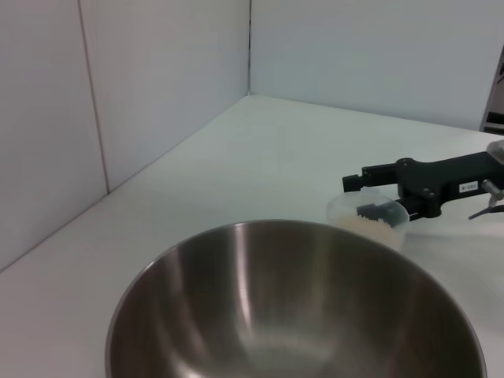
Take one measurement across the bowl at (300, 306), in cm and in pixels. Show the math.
Real size: about 21.1 cm
Edges: (121, 299), (453, 299)
Size in pixels = 453 - 121 = 332 px
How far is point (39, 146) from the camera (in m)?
0.469
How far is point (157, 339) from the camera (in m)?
0.340
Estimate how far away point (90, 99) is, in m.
0.513
